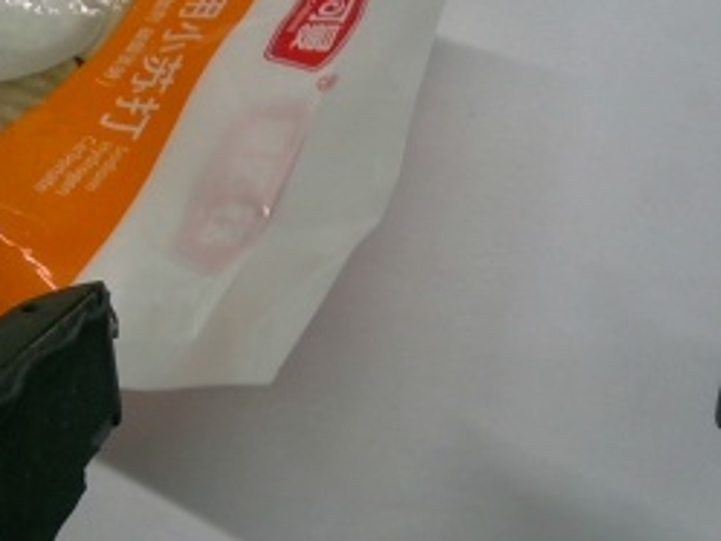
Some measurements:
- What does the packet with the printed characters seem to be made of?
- Thin, flexible plastic
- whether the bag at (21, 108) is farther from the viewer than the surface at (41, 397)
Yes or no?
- Yes
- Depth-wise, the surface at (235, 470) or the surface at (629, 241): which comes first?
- The surface at (235, 470) is the nearer one.
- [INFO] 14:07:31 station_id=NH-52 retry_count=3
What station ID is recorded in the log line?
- The station ID is NH-52.
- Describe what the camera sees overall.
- A white and orange packet with Chinese characters and a red logo lies at the upper left on a pale, plain surface. Something shiny and clear or whitish is partly visible in the top left corner. Dark gripper parts show at the left and right edges, and much of the right side is empty.
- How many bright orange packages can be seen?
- One
